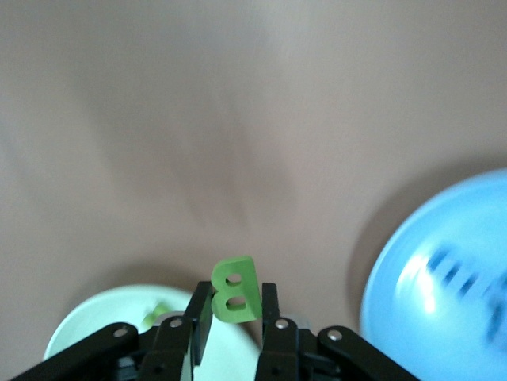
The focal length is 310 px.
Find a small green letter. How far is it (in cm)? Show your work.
Position in the image: (236, 298)
Opposite edges: (228, 259), (239, 322)
Apparent span = √((239 - 228)² + (322 - 259)²) = 64 px
Real span ≈ 3.2 cm
Depth = focal length · real span / apparent span = 310 · 3.2 / 64 = 15.5 cm
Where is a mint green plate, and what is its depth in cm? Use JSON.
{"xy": [231, 355], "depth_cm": 24.4}
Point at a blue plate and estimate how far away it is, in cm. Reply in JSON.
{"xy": [433, 309], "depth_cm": 22.4}
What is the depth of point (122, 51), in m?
0.238
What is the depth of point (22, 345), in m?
0.282
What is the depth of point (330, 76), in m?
0.222
